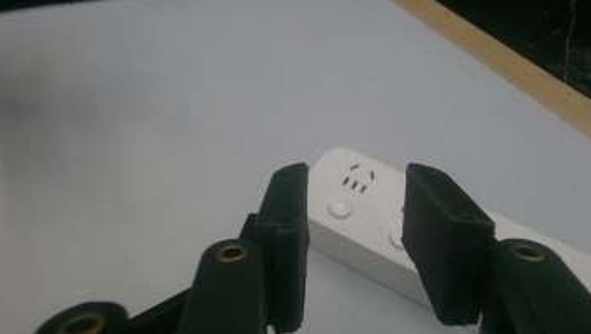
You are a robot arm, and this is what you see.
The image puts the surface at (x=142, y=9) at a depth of 45 centimeters.
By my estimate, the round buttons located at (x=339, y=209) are 22 centimeters from the camera.
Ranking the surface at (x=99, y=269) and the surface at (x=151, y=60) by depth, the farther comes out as the surface at (x=151, y=60).
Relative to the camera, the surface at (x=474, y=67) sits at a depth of 39 centimeters.
